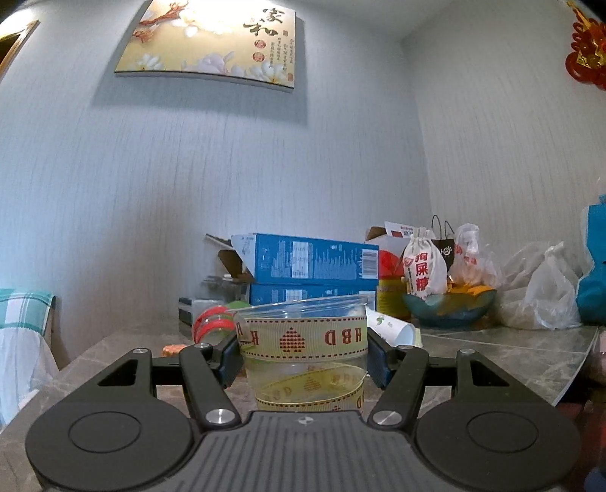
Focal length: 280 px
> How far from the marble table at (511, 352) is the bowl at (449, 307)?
23.1 centimeters
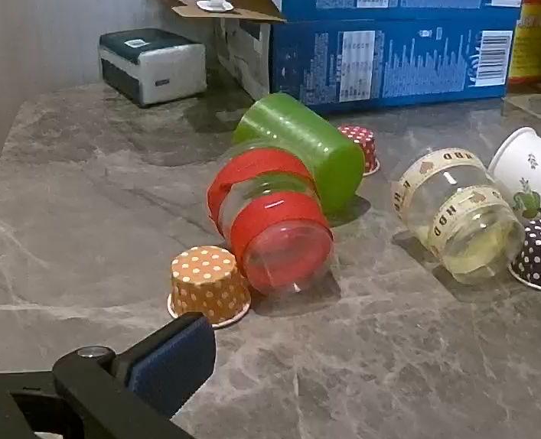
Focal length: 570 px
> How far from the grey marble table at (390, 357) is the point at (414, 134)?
30.1 centimeters
